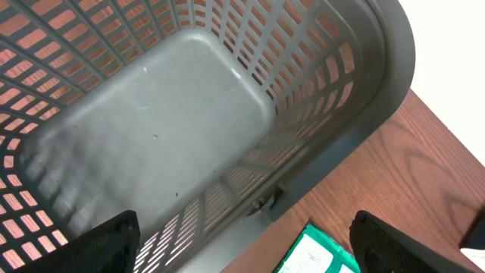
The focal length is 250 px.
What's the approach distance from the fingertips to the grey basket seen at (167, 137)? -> 29.3 cm.
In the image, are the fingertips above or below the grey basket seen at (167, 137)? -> Below.
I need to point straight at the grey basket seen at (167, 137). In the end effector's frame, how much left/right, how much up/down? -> Left 12.6 cm / down 10.8 cm.
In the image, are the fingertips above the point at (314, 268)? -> Yes.
